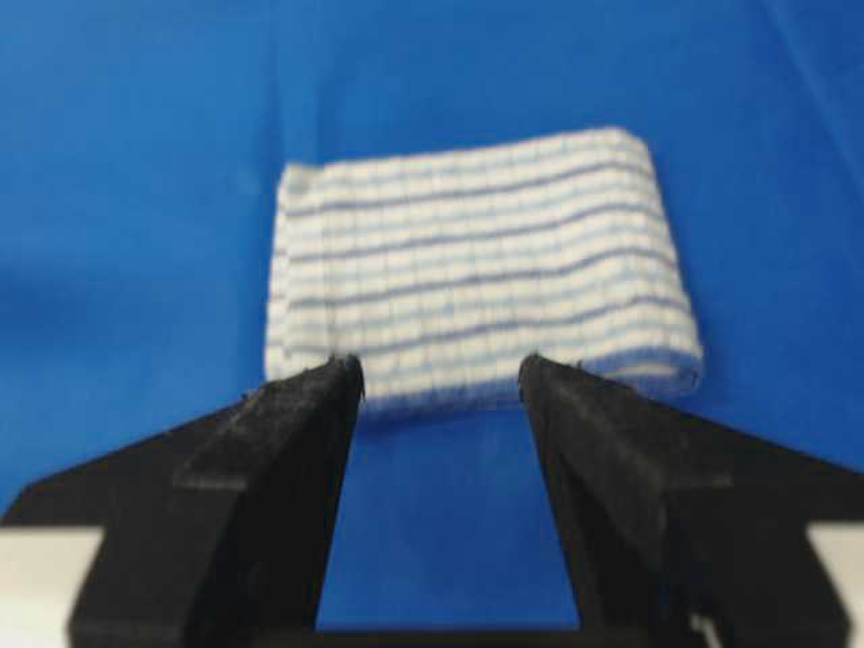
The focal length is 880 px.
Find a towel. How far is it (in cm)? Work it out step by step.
Location: (439, 266)
Edges: (270, 284), (677, 259)
Apparent size = √((677 - 270)² + (284 - 259)²) = 408 px
Real size ≈ 18.7 cm
Distance = focal length × real size / apparent size = 880 × 18.7 / 408 = 40.3 cm
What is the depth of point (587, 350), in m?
0.365
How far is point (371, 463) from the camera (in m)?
0.365
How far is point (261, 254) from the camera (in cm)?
43.3
